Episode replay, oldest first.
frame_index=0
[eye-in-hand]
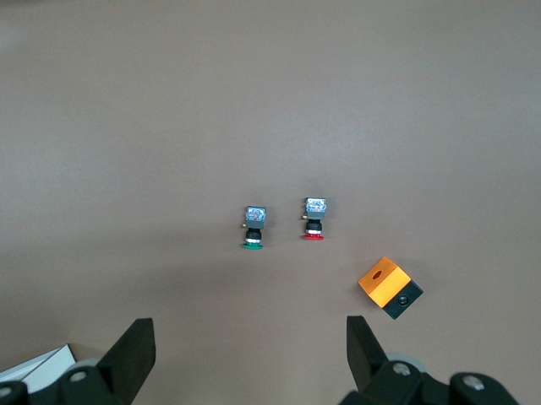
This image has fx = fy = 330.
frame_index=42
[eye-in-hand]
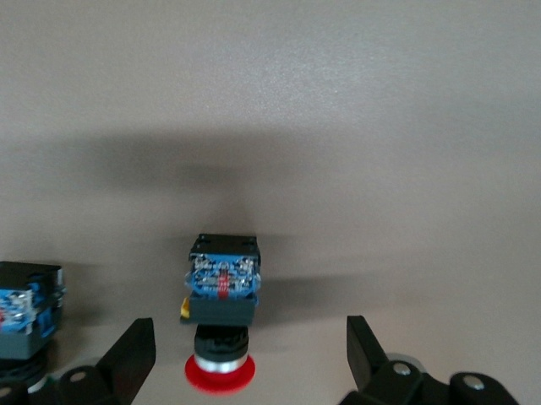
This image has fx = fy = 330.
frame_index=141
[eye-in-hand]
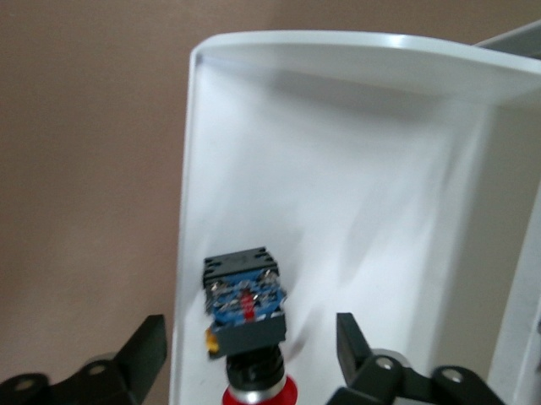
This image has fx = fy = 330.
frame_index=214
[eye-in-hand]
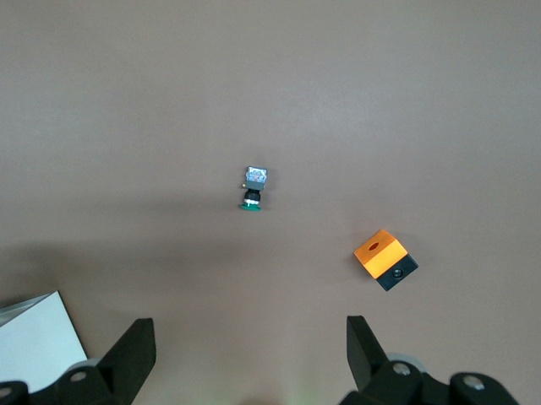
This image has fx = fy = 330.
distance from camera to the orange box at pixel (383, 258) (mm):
552
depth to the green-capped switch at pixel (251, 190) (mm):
591
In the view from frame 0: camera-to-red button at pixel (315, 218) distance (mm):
598
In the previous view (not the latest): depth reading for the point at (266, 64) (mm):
147
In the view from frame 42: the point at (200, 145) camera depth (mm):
164
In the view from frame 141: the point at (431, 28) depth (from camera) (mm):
325
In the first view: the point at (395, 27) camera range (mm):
587
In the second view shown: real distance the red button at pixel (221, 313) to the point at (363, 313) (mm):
91
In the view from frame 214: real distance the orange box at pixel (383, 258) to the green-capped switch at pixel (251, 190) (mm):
257
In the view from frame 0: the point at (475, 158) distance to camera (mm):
609
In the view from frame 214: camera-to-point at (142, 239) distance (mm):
628
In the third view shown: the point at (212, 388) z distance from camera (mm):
174
